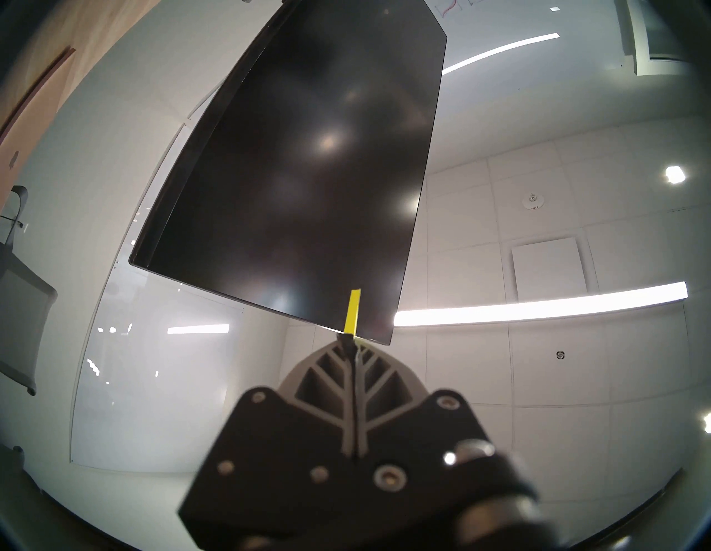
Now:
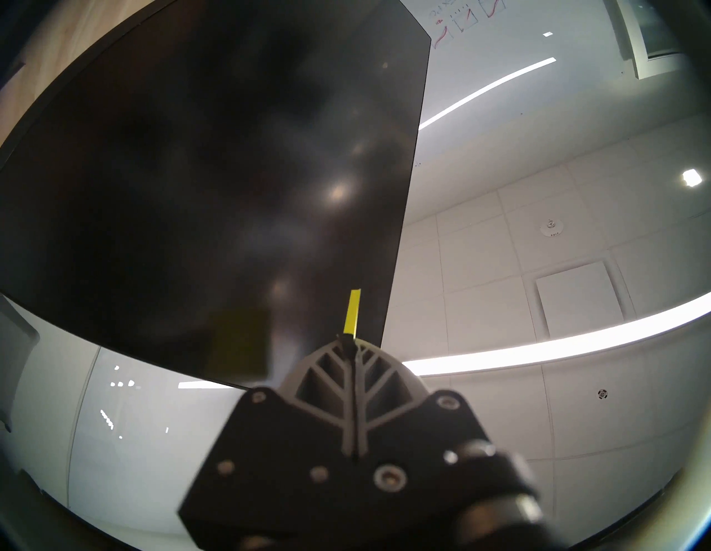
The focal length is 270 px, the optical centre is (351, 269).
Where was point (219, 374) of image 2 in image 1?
[319, 321]
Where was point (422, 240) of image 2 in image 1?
hidden
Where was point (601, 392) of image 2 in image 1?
[559, 353]
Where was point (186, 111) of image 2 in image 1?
[292, 150]
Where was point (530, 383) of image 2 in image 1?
[496, 338]
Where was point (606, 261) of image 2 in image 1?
[578, 238]
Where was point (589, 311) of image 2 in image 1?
[556, 281]
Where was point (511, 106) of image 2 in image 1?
[510, 80]
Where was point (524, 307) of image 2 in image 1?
[498, 272]
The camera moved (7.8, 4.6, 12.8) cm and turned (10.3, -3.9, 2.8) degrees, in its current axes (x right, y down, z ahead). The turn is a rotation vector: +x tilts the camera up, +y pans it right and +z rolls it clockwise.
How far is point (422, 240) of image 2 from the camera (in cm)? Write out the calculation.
Same point in image 1: hidden, so can't triangulate
Depth ≈ 259.6 cm
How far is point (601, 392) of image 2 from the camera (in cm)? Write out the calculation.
Same point in image 1: (559, 353)
Lens distortion: too large to triangulate
Depth ≈ 118.9 cm
